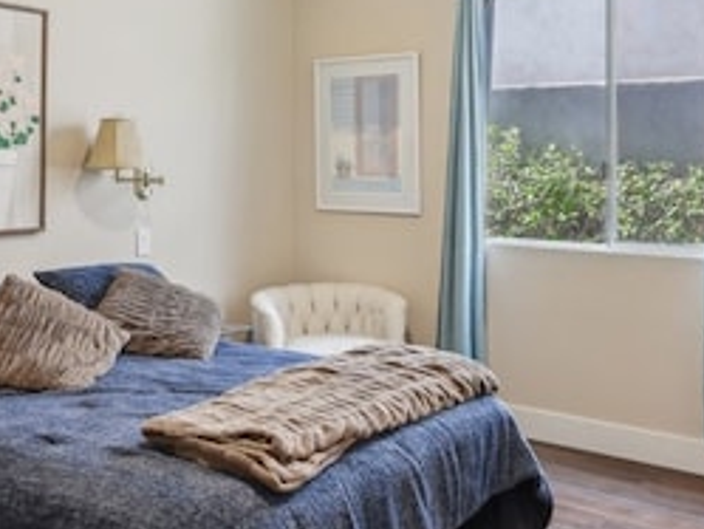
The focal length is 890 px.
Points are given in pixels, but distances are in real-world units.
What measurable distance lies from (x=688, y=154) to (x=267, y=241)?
86.9 inches

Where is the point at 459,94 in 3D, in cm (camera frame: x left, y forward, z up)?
(-53, 438, 86)

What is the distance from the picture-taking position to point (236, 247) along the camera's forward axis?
4.72m

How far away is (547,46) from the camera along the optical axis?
4.34 metres

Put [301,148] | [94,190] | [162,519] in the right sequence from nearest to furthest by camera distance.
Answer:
[162,519], [94,190], [301,148]

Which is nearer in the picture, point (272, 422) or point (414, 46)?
point (272, 422)

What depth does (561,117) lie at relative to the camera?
4.33 m

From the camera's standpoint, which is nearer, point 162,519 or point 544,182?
point 162,519

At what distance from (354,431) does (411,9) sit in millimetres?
2854

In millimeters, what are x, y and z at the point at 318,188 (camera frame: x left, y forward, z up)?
(198, 5011, 446)

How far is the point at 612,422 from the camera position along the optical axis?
4.26 metres

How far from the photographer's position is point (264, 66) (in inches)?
190

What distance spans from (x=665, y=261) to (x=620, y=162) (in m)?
0.50

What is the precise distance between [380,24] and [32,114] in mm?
1969

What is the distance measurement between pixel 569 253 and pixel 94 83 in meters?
2.34

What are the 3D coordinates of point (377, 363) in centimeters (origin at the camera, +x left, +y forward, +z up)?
(-8, 286, -30)

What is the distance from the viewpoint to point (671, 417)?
410cm

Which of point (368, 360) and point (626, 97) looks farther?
point (626, 97)

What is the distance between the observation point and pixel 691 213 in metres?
4.04

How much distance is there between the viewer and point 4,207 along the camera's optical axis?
3.51m

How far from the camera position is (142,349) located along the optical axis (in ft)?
11.1

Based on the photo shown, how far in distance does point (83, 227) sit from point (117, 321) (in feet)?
2.21

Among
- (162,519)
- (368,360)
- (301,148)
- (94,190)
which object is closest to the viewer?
(162,519)
